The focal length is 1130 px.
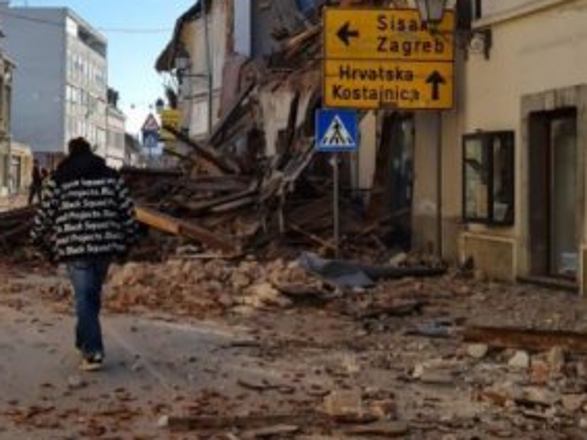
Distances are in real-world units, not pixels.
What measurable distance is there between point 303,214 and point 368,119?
2411mm

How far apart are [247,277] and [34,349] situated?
5535 mm

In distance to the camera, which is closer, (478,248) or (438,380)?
(438,380)

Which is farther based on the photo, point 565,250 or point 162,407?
point 565,250

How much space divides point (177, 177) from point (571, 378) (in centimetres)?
1461

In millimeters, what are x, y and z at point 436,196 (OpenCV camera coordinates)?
(2072, -352, 16703)

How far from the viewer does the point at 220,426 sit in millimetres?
6825

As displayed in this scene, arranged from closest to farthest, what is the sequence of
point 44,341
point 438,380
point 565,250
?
1. point 438,380
2. point 44,341
3. point 565,250

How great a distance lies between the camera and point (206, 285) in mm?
14544

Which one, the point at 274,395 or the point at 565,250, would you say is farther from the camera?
the point at 565,250

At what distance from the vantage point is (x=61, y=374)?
27.9 feet

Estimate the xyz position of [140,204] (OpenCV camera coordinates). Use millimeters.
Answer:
(-2768, -279, 20185)

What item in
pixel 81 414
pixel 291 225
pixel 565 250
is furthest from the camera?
pixel 291 225

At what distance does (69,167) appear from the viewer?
29.1ft

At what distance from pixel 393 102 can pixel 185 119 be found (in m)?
28.2

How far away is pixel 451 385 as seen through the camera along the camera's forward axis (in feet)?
28.0

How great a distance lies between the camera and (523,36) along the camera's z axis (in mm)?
14378

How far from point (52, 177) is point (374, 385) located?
3011mm

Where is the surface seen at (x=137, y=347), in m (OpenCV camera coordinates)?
(-1.37, 1.13, 9.88)

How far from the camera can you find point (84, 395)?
780 centimetres

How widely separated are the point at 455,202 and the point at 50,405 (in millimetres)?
9802

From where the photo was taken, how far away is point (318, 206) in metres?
18.8

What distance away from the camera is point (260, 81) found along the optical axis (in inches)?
1034
